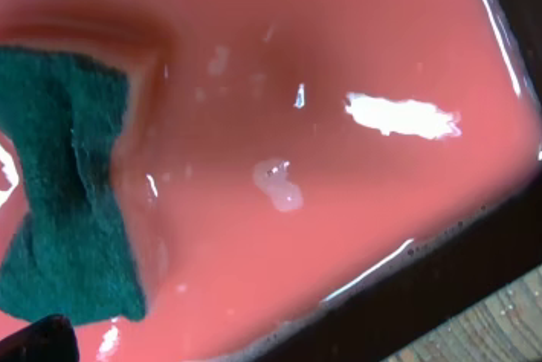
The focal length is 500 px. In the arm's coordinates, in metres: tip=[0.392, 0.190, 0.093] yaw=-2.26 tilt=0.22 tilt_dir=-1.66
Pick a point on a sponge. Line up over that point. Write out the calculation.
Sponge: at (49, 95)
Where the gripper would land: (269, 178)
Gap right in the picture ≈ -0.063 m
Gap up in the picture ≈ 0.036 m
Picture right, in the arm's axes = (cos(yaw), sin(yaw)) = (cos(-2.26), sin(-2.26)) = (-0.636, -0.772)
Picture up, in the arm's axes = (-sin(yaw), cos(yaw)) = (0.772, -0.636)
Move = gap right · picture right + gap up · picture up = -0.063 · (-0.636, -0.772) + 0.036 · (0.772, -0.636) = (0.068, 0.026) m
Target = tip + move = (0.392, 0.190) + (0.068, 0.026) = (0.460, 0.216) m
Distance to move = √(0.068² + 0.026²) = 0.073 m
Lined up already (within 0.02 m)? 0.073 ≥ 0.02, so no
